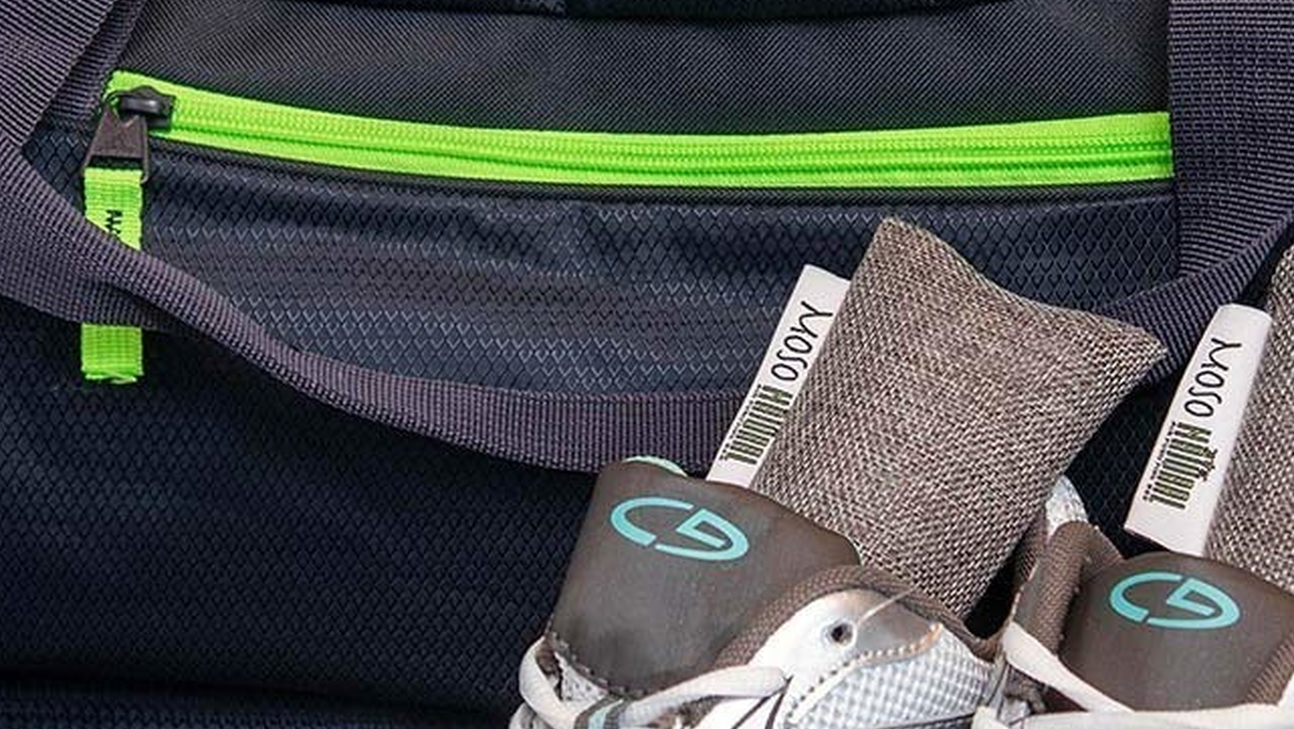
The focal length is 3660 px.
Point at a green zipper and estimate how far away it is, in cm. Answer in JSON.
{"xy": [657, 152], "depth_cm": 96.4}
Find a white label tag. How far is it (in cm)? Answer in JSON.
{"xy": [1200, 435], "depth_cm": 91.5}
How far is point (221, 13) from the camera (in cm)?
96.1
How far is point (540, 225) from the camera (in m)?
0.966
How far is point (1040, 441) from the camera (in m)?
0.905
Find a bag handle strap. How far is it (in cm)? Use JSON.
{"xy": [85, 273], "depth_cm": 91.0}
